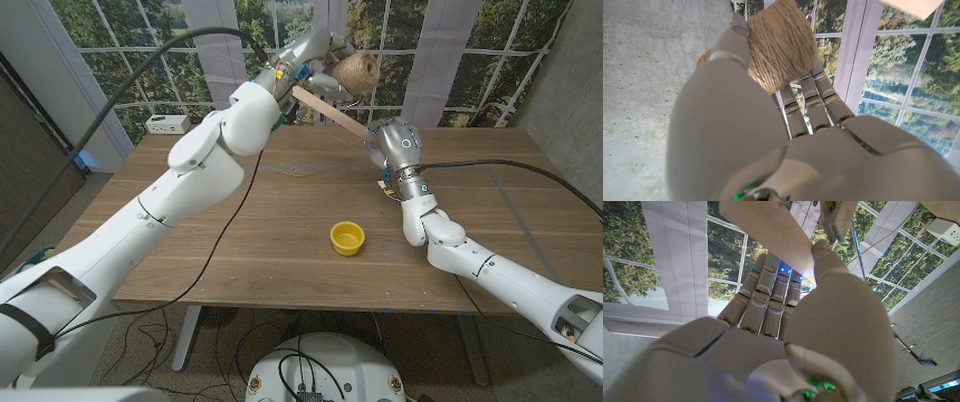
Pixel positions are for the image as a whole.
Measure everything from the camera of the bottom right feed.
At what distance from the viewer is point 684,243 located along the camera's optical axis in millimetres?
400

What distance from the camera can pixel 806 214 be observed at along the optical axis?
0.407m

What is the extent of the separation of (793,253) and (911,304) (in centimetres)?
218.2

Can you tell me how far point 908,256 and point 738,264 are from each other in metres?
0.811

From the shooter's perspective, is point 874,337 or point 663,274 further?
point 663,274

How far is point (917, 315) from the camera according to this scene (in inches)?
59.49

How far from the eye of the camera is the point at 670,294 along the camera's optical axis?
50.6 centimetres

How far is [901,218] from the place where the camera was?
0.496 metres

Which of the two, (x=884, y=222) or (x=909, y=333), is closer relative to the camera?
(x=884, y=222)

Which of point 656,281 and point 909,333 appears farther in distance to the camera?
point 909,333

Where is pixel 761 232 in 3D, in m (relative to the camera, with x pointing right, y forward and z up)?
(-0.015, 0.087, 0.047)

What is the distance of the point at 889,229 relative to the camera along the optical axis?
515mm

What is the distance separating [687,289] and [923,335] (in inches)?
89.10

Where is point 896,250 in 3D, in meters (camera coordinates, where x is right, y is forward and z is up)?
(0.532, 0.587, 0.242)

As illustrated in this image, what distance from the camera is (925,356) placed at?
1.409 m

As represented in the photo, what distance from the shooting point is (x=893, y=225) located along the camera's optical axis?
508 mm

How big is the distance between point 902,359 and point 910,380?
0.213 m
